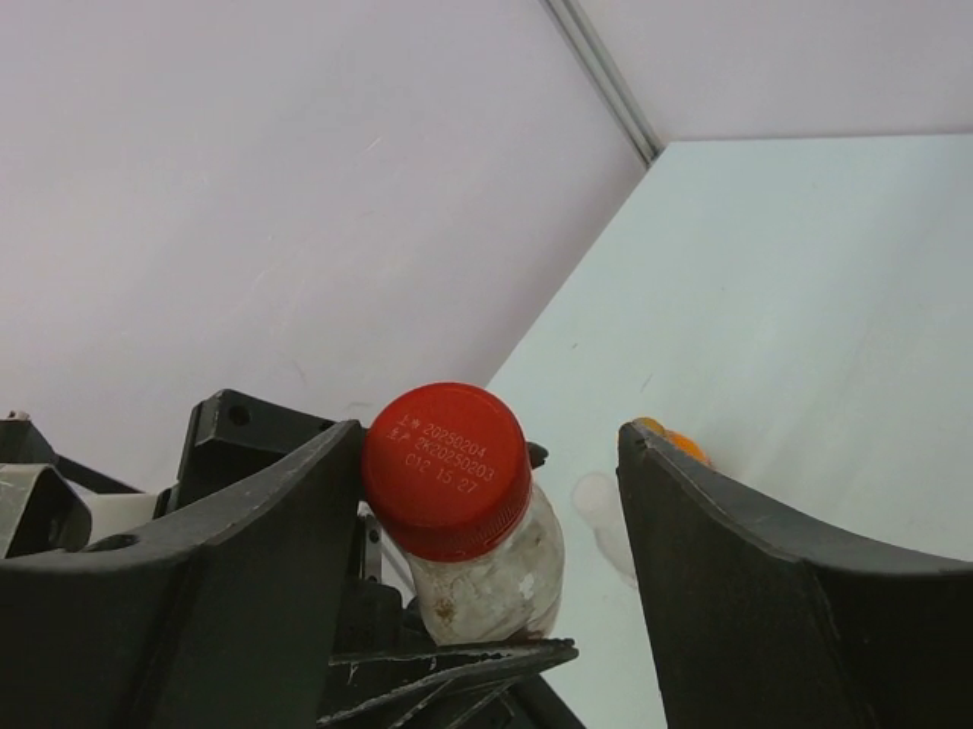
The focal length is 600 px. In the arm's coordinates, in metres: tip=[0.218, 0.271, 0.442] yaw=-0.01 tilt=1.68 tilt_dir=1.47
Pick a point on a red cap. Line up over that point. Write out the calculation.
Red cap: at (444, 459)
Where the gripper would land: (488, 435)
Offset right in the picture: about -0.004 m
Offset up in the picture: about -0.013 m
Picture right, in the arm's axes = (cos(yaw), sin(yaw)) = (cos(-0.01), sin(-0.01)) = (1.000, -0.010)
Picture up, in the arm's axes = (-sin(yaw), cos(yaw)) = (0.010, 1.000)
Move = offset right * picture right + offset up * picture up = -0.004 * (1.000, -0.010) + (-0.013) * (0.010, 1.000) = (-0.004, -0.013) m
Goal = tip + move = (0.218, 0.271) + (-0.004, -0.013) = (0.214, 0.258) m
Length of the move = sqrt((-0.004)^2 + (-0.013)^2) = 0.014 m
Already lined up (within 0.02 m)? 0.014 < 0.02, so yes
